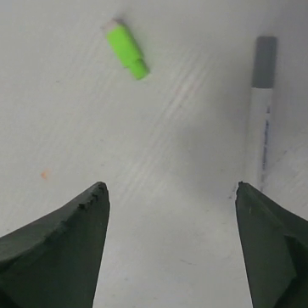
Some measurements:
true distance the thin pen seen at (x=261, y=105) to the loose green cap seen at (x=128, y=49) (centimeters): 9.2
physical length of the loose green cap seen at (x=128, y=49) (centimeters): 4.5
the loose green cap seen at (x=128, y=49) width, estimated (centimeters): 1.6
